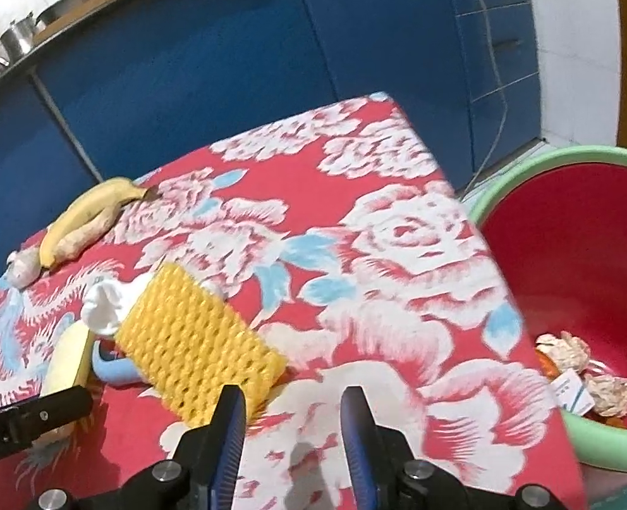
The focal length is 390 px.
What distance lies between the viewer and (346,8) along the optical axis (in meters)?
0.648

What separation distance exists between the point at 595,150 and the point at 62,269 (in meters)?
0.524

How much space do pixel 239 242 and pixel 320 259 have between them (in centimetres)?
7.3

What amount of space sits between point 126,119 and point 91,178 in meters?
0.116

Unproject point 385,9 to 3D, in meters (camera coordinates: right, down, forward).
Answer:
(0.154, -0.514, 0.684)

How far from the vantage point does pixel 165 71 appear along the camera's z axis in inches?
21.91

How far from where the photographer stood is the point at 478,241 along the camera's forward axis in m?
0.211

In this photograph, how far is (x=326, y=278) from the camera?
8.83 inches

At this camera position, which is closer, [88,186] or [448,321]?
[448,321]

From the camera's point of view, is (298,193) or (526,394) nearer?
(526,394)

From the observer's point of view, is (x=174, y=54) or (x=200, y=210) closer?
(x=200, y=210)

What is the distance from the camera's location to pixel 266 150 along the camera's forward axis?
38.6 centimetres

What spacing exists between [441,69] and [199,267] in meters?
0.822

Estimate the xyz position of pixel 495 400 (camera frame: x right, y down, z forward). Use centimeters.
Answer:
(7.7, 5.9, 14.2)

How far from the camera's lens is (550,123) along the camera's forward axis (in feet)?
3.620

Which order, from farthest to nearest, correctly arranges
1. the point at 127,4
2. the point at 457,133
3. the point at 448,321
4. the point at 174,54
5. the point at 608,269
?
the point at 457,133, the point at 174,54, the point at 127,4, the point at 608,269, the point at 448,321

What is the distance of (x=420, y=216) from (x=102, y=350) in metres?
0.220

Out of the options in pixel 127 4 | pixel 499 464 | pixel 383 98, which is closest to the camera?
pixel 499 464

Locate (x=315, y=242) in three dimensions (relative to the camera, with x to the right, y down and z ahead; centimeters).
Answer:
(0.1, -0.8, 25.2)

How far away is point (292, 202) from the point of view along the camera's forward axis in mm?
295

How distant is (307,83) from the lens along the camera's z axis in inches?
27.36

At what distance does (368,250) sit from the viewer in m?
0.227

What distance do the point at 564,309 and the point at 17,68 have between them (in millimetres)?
798
